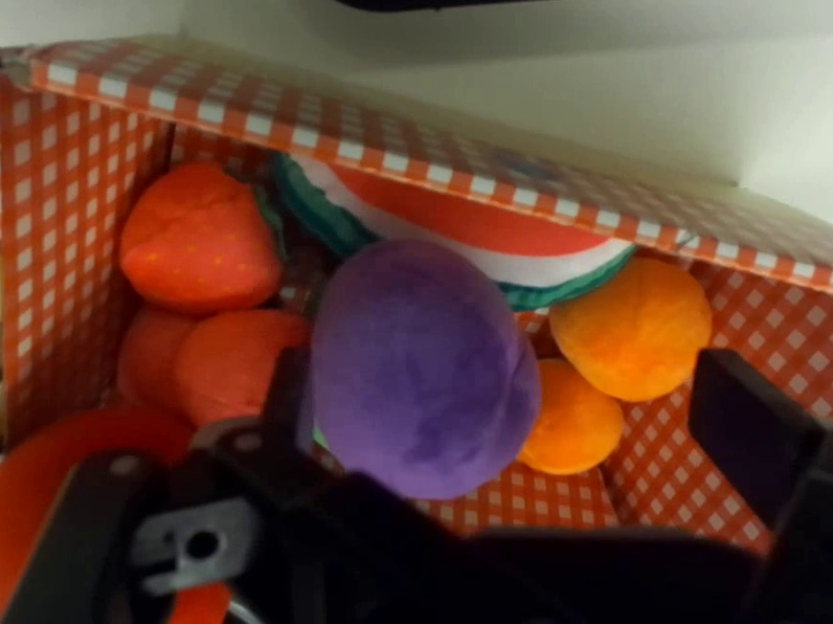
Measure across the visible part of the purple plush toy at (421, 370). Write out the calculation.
Actual size ≈ 7.3 cm
Endpoints: (314, 319), (533, 424)
Size in the image = sqrt((533 - 314)^2 + (424 - 319)^2) = 243 px
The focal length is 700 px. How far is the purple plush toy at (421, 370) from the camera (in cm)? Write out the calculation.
Distance = focal length * actual size / size in the image = 700 * 7.3 / 243 = 21.0 cm
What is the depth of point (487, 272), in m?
0.234
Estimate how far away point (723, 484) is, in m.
0.264
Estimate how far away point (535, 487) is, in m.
0.311
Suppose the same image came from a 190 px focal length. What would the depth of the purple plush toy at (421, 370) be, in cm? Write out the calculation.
Distance = focal length * actual size / size in the image = 190 * 7.3 / 243 = 5.7 cm
